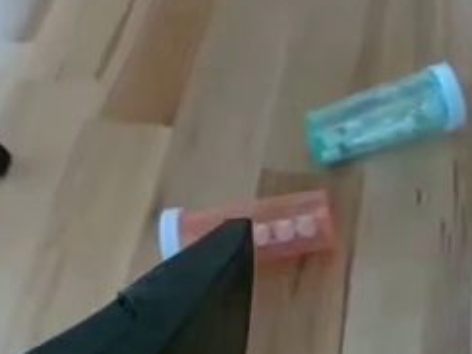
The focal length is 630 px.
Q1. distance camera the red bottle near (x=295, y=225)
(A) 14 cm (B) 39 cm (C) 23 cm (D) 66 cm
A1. (C)

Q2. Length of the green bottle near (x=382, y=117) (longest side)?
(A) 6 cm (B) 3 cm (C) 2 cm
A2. (A)

